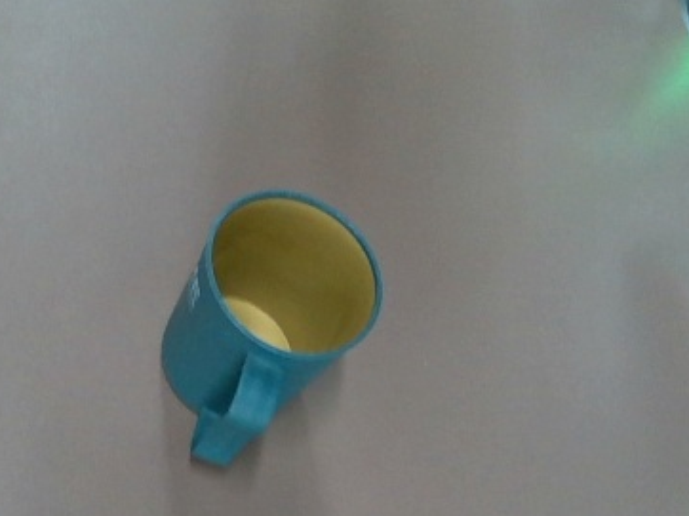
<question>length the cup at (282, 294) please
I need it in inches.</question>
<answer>4.5 in.</answer>
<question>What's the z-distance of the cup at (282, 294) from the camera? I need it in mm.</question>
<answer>373 mm.</answer>
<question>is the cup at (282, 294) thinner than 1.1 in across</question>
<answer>No.</answer>
